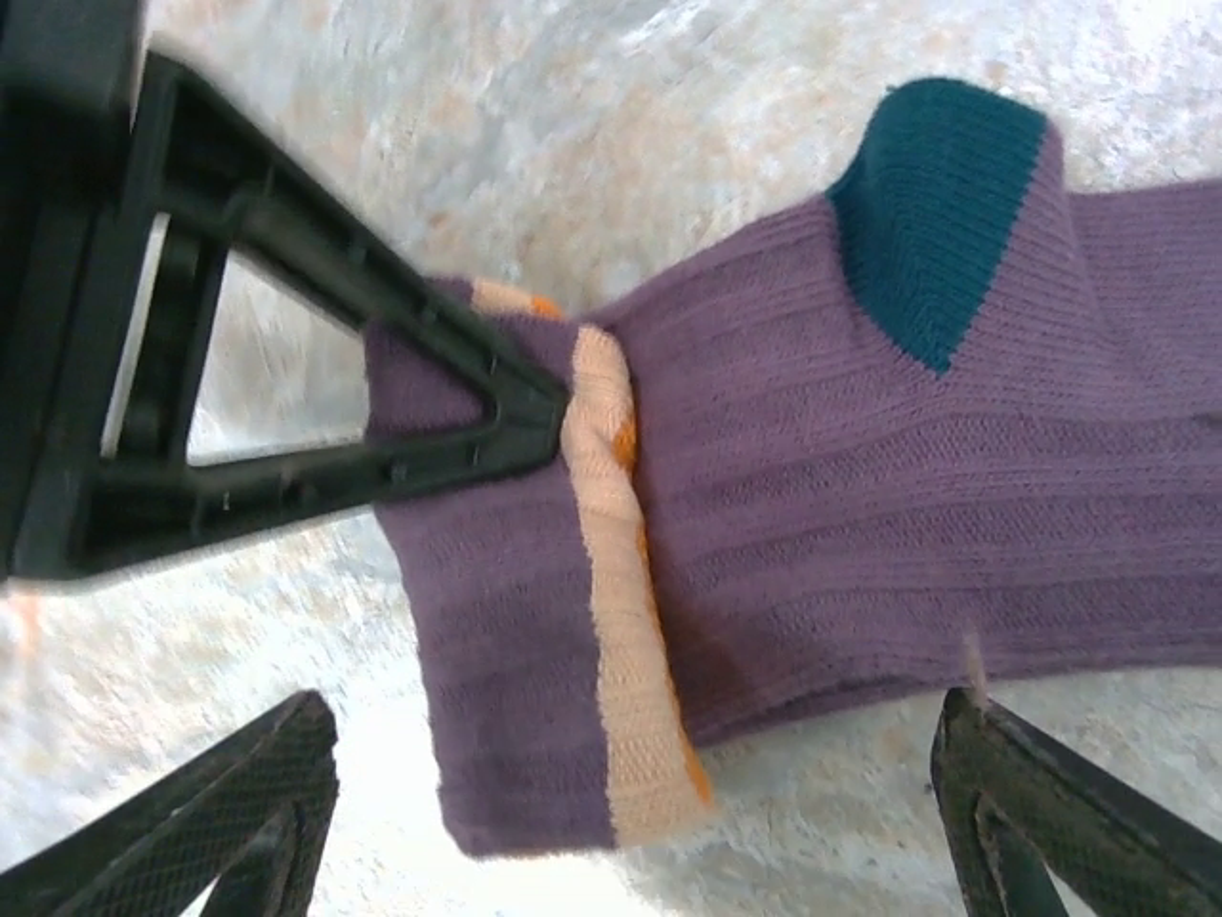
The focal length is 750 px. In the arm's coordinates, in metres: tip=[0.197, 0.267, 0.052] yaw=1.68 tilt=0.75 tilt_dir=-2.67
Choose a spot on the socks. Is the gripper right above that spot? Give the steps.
Socks: at (858, 495)
Spot straight below the gripper: (676, 717)
Gap right in the image ≈ 0.028 m
Gap up in the image ≈ 0.035 m
Image right, in the arm's axes = (cos(yaw), sin(yaw)) = (cos(1.68), sin(1.68)) = (-0.109, 0.994)
Image up, in the arm's axes = (-sin(yaw), cos(yaw)) = (-0.994, -0.109)
Move = gap right × image right + gap up × image up = 0.028 × (-0.109, 0.994) + 0.035 × (-0.994, -0.109) = (-0.038, 0.024) m
Goal = tip + move = (0.197, 0.267) + (-0.038, 0.024) = (0.159, 0.291) m
Length of the move = √((-0.038)² + 0.024²) = 0.045 m
Lined up (within 0.02 m)? 0.045 ≥ 0.02, so no
